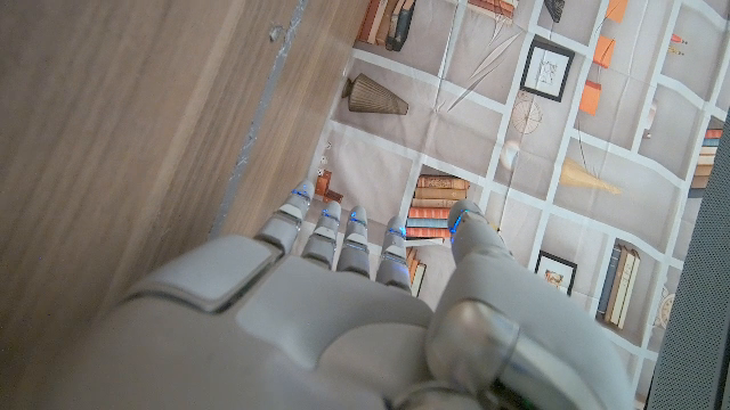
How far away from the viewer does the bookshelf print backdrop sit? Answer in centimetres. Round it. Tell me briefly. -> The camera is separated from the bookshelf print backdrop by 56 cm.
